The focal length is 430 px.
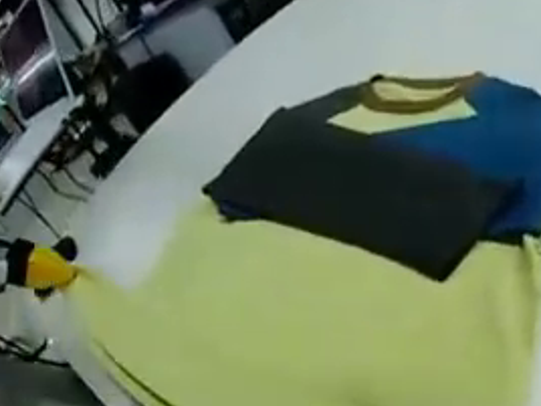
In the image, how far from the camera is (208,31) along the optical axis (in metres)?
2.25

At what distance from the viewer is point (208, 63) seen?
8.031 feet

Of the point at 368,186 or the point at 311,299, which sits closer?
the point at 311,299

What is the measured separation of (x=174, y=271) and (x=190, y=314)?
0.07 metres

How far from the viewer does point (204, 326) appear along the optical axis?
331mm

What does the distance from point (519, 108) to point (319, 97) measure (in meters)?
0.25

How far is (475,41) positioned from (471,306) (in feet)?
1.19

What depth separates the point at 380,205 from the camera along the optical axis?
0.32m

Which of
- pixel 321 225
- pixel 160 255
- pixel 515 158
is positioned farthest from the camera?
pixel 160 255

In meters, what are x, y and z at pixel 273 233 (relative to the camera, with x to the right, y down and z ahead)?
(0.003, 0.026, 0.367)

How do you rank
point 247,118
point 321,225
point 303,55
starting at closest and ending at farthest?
1. point 321,225
2. point 247,118
3. point 303,55

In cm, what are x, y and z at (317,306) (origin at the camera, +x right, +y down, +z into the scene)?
(3.2, 7.0, 28.6)

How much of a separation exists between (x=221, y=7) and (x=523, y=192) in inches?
87.87

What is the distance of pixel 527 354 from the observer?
0.18m

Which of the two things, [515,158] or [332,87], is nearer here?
[515,158]

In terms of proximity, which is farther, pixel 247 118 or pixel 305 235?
pixel 247 118

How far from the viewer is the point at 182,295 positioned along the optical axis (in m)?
0.38

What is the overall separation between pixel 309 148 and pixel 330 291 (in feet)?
0.58

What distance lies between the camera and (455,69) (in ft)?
1.37

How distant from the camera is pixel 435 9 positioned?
57.2 centimetres

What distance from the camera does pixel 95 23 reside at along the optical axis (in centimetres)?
541.2

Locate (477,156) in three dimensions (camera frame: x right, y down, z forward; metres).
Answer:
(0.159, -0.039, 0.304)

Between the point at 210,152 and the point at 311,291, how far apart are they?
0.31 metres
